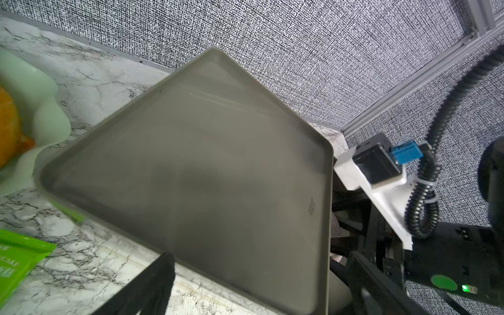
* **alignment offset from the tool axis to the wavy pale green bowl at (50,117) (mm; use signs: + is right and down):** (-264, -30)
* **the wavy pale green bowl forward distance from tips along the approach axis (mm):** 162
